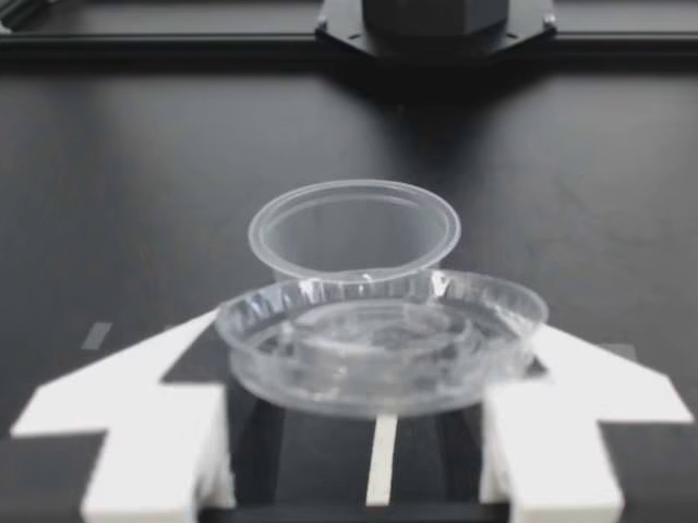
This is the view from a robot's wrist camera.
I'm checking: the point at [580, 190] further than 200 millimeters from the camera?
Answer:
yes
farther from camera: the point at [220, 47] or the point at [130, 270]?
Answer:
The point at [220, 47] sits farther back.
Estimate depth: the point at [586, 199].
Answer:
The depth is 405 millimeters.
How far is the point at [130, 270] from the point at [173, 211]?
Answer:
That's roughly 54 millimeters.
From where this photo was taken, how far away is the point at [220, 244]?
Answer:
Estimated at 400 millimeters.
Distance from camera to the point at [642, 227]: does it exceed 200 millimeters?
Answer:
yes
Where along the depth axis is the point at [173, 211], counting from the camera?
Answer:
It's roughly 428 millimeters from the lens.
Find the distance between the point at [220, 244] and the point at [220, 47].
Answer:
My estimate is 258 millimeters.
